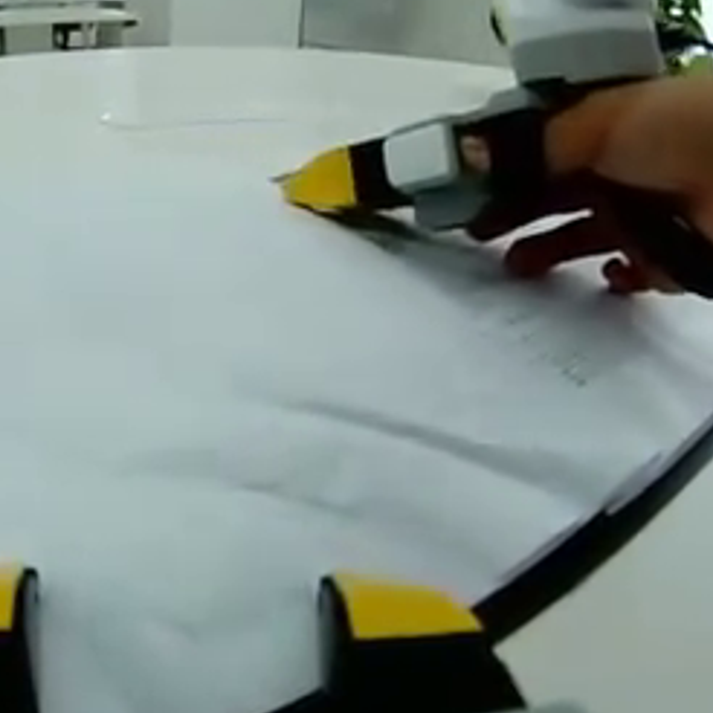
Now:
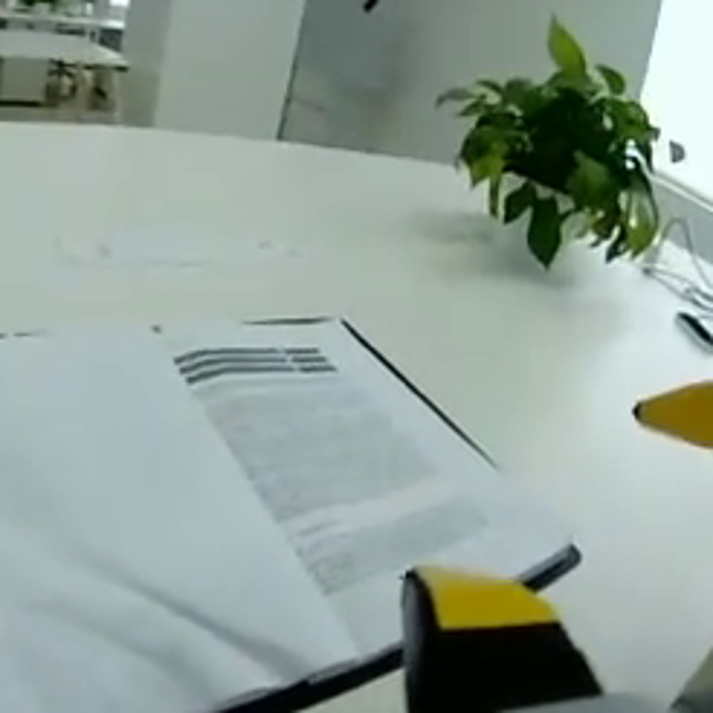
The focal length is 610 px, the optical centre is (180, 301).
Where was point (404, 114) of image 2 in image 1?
[421, 38]
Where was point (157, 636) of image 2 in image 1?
[366, 479]
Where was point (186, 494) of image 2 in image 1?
[338, 295]
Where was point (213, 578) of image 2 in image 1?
[418, 386]
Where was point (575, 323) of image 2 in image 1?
hidden
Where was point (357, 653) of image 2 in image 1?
[649, 460]
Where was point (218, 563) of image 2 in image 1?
[418, 368]
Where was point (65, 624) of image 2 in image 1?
[202, 485]
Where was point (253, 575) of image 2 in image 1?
[472, 377]
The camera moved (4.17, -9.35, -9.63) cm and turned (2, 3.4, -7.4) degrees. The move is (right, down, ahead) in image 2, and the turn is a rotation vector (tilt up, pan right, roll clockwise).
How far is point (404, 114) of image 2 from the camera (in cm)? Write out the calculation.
Same point in image 1: (421, 38)
Lens distortion: too large to triangulate
Estimated depth: about 303.3 cm
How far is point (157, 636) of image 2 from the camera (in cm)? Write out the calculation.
Same point in image 1: (366, 479)
Lens distortion: too large to triangulate
Estimated depth: about 24.2 cm
